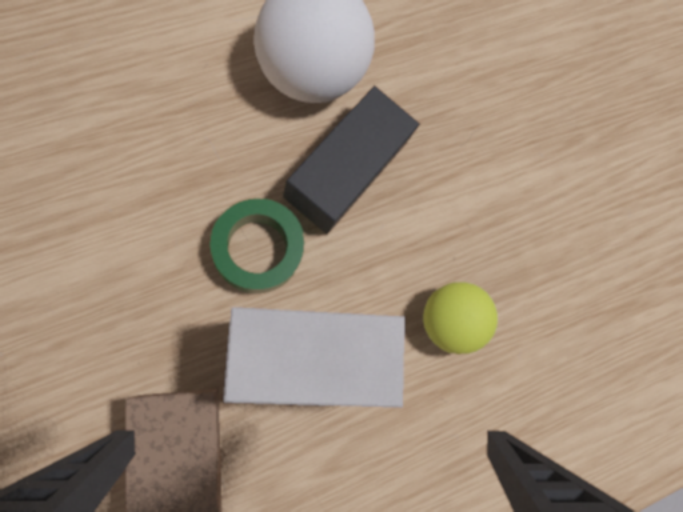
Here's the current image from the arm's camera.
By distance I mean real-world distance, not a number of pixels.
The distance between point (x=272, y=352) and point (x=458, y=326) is 10 cm.
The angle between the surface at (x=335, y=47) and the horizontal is 37 degrees.
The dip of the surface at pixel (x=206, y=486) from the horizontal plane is 0 degrees.
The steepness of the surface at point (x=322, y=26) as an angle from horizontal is 20 degrees.
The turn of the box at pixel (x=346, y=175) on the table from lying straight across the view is 51 degrees.
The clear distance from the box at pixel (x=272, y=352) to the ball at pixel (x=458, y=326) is 3 cm.
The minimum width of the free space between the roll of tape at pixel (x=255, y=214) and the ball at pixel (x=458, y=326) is 7 cm.
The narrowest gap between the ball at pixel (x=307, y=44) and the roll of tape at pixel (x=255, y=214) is 6 cm.
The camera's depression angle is 76 degrees.
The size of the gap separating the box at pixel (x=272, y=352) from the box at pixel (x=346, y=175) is 5 cm.
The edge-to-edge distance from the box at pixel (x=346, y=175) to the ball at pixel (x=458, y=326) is 7 cm.
